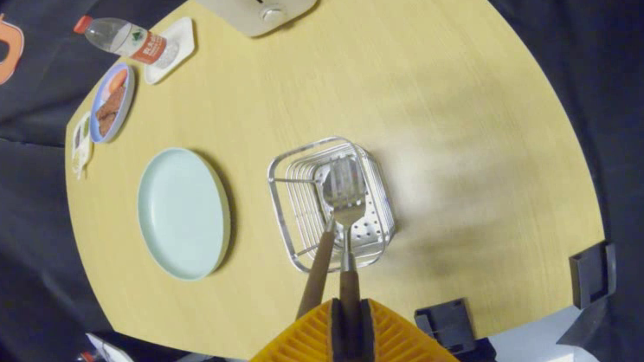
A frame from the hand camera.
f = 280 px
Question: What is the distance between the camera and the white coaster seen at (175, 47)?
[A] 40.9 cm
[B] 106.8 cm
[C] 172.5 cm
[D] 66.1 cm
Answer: [A]

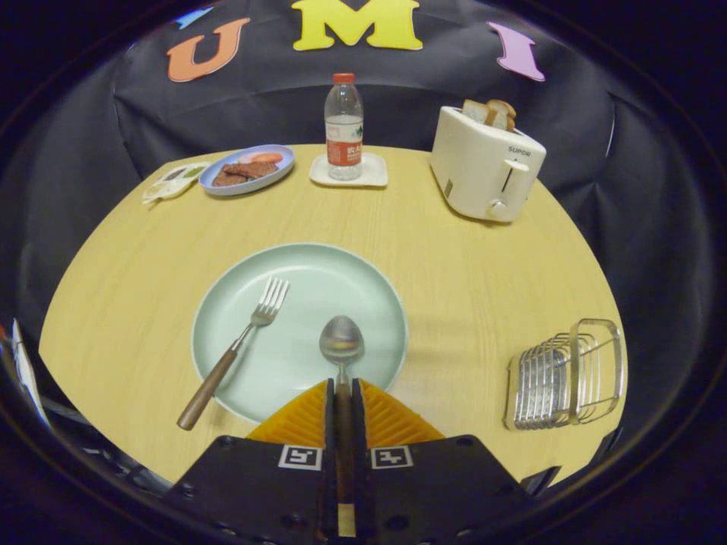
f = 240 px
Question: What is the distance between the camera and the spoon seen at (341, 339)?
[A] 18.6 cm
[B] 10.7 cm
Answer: [A]

